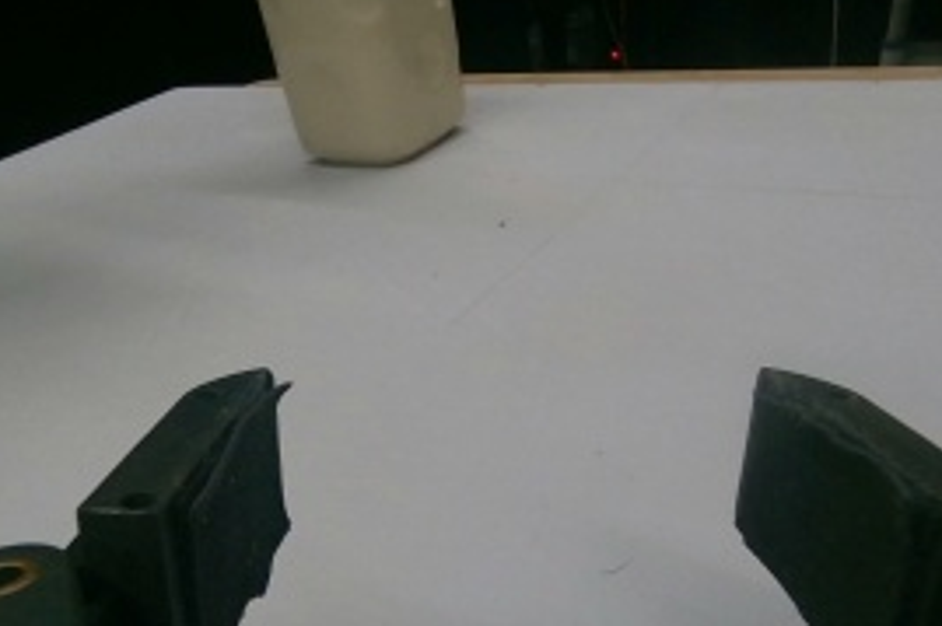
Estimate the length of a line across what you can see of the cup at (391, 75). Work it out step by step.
Physical size ≈ 9.8 cm
Opposite edges: (278, 75), (460, 75)
Apparent size = 460 − 278 = 182 px
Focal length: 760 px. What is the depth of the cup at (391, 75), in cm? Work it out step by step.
Distance = focal length × physical size ÷ apparent size = 760 × 9.8 ÷ 182 = 40.9 cm
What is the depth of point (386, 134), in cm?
39.9
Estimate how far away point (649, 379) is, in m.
0.219
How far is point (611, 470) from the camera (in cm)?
19.1
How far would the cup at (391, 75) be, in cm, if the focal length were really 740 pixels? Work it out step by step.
Distance = focal length × physical size ÷ apparent size = 740 × 9.8 ÷ 182 = 39.8 cm
